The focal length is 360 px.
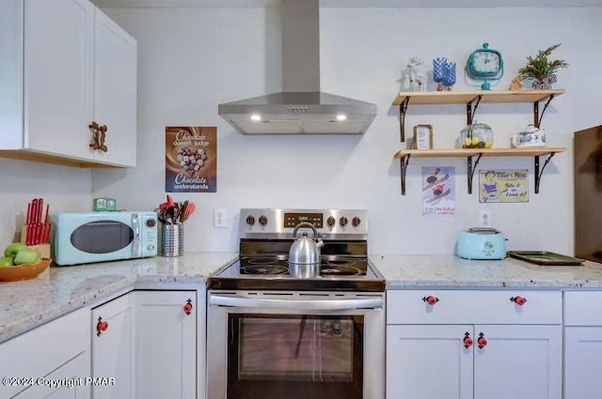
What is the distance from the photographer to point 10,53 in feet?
4.50

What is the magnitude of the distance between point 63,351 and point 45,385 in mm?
110

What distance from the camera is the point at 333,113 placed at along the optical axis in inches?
68.1

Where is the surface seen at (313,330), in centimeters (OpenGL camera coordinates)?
(6, -57, -158)

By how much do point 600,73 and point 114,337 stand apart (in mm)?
2952

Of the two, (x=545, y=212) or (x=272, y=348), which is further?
(x=545, y=212)

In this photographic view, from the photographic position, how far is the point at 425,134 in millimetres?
2139

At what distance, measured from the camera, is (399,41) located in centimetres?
222

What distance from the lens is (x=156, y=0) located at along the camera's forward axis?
216cm

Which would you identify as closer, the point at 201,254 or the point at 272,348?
the point at 272,348

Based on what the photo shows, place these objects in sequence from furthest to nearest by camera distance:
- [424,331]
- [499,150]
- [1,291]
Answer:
[499,150], [424,331], [1,291]

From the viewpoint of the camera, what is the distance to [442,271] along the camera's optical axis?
5.67 ft

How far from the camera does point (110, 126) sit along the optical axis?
1.89 m

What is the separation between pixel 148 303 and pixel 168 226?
55 cm

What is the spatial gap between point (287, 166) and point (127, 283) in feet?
3.68

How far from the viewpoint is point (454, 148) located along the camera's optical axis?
2.18 m

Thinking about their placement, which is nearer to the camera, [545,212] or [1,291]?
[1,291]

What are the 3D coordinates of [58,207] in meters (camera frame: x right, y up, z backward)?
(-1.32, -0.04, -1.98)

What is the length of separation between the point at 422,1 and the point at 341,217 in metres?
1.36

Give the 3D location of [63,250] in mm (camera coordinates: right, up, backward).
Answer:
(-1134, -242, -1733)

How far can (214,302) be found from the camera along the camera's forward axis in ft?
5.20

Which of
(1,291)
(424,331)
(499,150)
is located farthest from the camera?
(499,150)

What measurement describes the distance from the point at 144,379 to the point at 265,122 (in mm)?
1358
